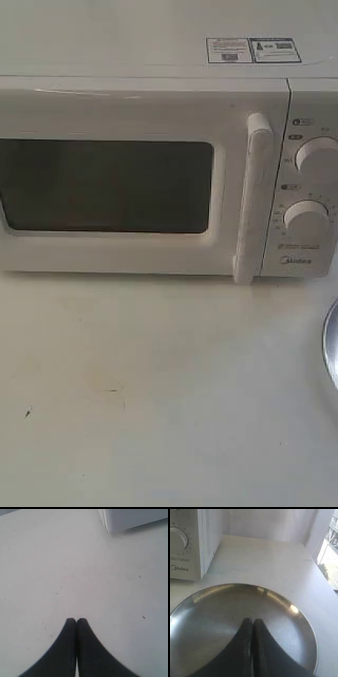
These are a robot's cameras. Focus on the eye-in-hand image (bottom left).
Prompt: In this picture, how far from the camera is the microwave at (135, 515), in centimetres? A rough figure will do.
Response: 39 centimetres

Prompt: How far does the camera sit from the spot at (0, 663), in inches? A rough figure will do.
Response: 11 inches

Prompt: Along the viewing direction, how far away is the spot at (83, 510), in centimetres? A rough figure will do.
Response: 55 centimetres

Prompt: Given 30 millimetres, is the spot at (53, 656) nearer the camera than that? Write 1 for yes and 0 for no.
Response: 0

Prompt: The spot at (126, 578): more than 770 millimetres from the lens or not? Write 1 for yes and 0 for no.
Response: 0

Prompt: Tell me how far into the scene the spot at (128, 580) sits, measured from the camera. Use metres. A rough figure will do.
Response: 0.33 metres

